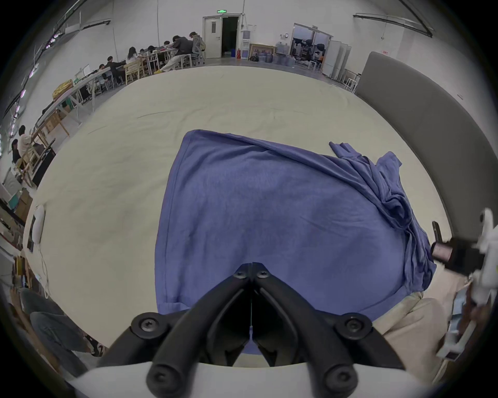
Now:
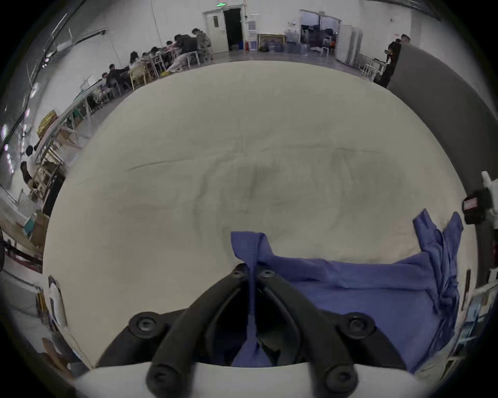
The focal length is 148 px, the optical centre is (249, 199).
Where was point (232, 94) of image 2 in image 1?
[212, 84]
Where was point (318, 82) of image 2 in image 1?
[280, 80]
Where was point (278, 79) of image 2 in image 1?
[249, 77]
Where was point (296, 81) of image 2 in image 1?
[262, 79]
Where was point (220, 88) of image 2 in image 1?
[205, 80]
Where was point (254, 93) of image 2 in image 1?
[227, 84]
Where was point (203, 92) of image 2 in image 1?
[192, 82]
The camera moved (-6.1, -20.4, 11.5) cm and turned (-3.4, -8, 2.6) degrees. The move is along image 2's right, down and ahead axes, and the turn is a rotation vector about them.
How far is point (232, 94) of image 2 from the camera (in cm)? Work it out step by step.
Same point in image 1: (212, 84)
Lens distortion: too large to triangulate
Depth by eye ≈ 37.5 cm
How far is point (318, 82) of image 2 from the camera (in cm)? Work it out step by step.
Same point in image 1: (280, 80)
Lens distortion: too large to triangulate
Depth by eye ≈ 42.6 cm
